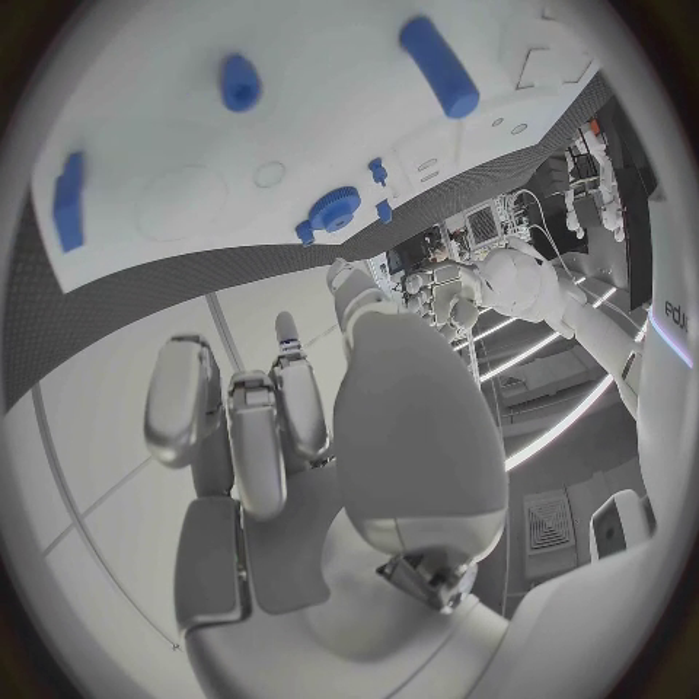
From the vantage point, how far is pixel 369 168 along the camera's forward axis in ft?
0.533

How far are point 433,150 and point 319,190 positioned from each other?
0.414ft

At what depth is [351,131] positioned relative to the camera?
10.6cm

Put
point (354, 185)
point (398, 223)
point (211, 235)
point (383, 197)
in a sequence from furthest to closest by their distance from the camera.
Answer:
point (398, 223), point (383, 197), point (354, 185), point (211, 235)

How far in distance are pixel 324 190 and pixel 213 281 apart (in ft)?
0.591

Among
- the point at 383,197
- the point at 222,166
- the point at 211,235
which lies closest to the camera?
the point at 222,166

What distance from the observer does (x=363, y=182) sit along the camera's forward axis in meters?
0.187

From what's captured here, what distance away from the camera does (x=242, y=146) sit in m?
0.081

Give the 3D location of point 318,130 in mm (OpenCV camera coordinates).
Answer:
(-16, -111, 95)

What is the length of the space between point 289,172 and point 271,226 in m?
0.074

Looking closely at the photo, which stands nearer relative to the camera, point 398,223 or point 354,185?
point 354,185

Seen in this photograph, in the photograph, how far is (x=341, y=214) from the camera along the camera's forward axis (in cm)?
19.6

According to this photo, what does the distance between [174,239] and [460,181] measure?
418mm

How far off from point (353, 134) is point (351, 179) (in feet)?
0.208

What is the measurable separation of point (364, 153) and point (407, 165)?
0.219 ft

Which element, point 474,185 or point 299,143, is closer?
point 299,143

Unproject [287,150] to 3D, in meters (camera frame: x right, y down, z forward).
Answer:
(-0.037, -0.105, 0.102)

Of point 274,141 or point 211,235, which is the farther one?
point 211,235

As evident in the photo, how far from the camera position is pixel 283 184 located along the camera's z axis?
0.439 ft

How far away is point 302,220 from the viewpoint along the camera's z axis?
0.688ft

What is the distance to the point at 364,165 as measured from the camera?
15.5 cm

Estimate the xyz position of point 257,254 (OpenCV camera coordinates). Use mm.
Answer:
(-115, -103, 238)

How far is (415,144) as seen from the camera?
14.2 cm
